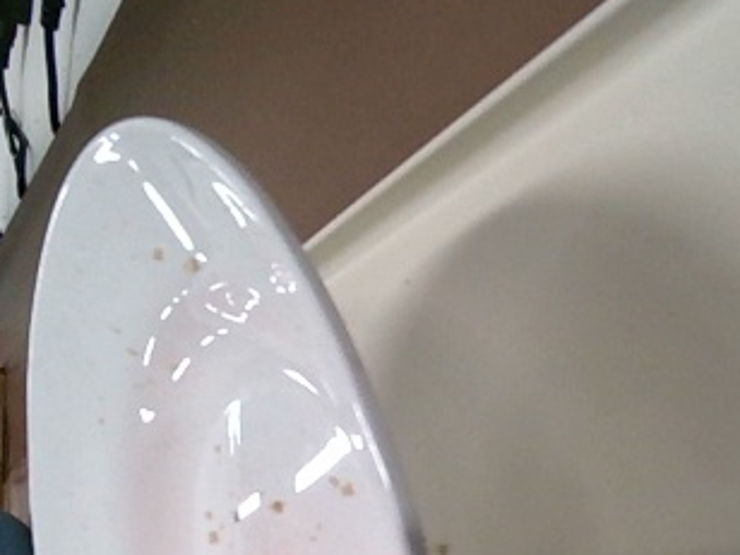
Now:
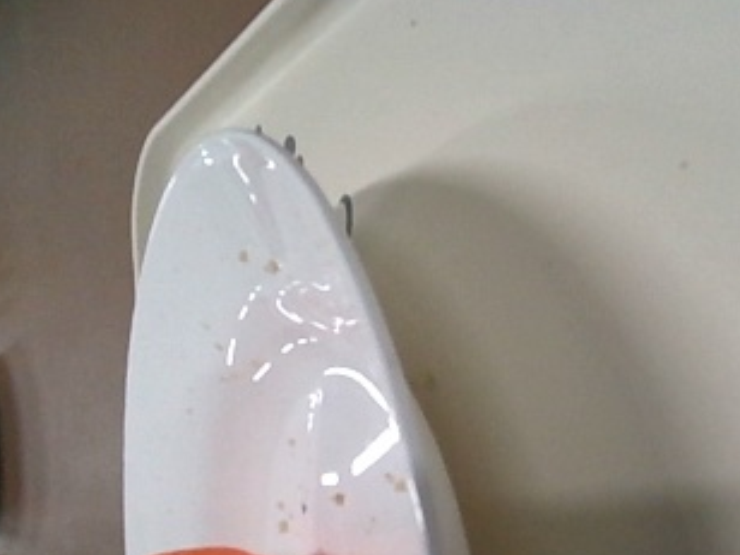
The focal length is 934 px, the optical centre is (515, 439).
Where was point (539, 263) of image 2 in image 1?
[514, 474]
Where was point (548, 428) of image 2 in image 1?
out of view
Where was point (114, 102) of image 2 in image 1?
hidden
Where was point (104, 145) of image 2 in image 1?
hidden
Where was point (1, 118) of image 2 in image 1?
hidden
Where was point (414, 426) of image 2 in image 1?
out of view
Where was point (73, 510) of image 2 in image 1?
out of view
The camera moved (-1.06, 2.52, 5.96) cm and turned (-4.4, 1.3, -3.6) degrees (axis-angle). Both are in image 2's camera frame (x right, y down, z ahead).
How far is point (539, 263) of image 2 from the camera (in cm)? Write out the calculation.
Same point in image 1: (514, 474)
Lens distortion: small
Without the rotation = (514, 474) rotated by (4.4, -1.3, 3.6) degrees = (493, 401)
Disparity in y = 401 - 263 = 138 px
Pixels from centre = 401 - 439 = -38 px
Depth = (focal length * move down - pixels from centre * move ahead) / disparity = (934 * 2.52 - (-38) * 5.96) / 138 = (2353.68 - (-226.48)) / 138 = 2580.16 / 138 = 18.7 cm
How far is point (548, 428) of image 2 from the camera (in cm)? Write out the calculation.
Same point in image 1: out of view, so can't triangulate
Depth ~ 18.6 cm
